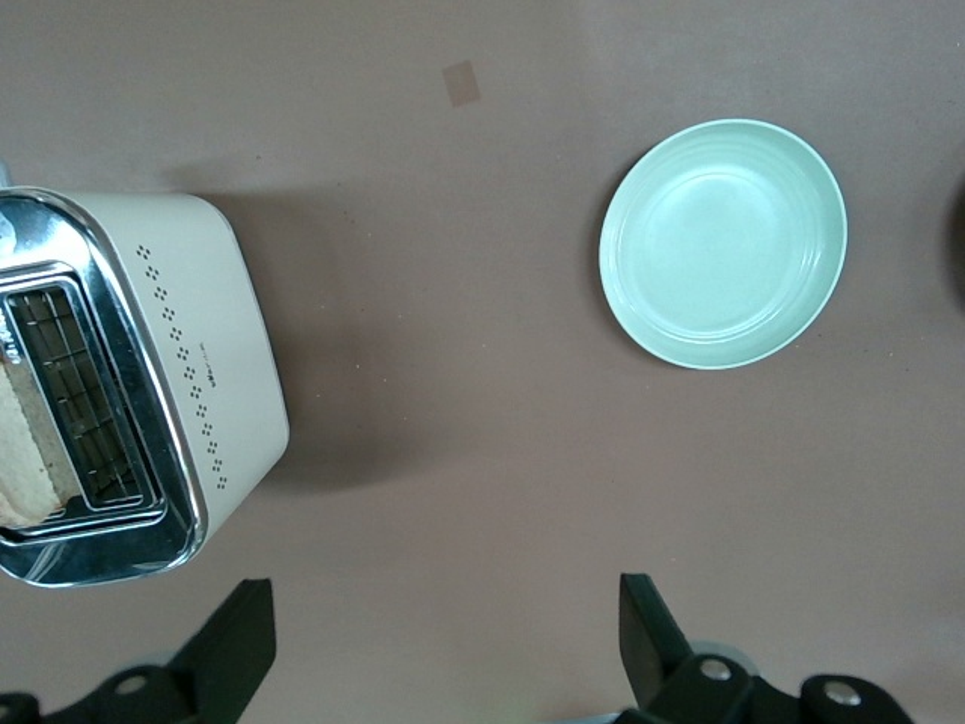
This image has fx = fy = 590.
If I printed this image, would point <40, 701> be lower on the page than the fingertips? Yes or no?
Yes.
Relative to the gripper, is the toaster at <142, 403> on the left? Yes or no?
Yes
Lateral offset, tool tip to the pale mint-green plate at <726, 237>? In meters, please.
I'd say 0.208 meters right.
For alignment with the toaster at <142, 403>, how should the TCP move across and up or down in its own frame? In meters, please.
It's 0.196 meters left and 0.025 meters up in the gripper's frame.
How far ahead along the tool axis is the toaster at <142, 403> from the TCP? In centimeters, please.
The toaster at <142, 403>: 18.5 centimeters.
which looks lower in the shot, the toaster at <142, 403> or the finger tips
In the shot, the finger tips appear lower than the toaster at <142, 403>.
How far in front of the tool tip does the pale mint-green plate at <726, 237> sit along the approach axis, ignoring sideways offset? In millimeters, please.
About 335 millimeters, forward only.
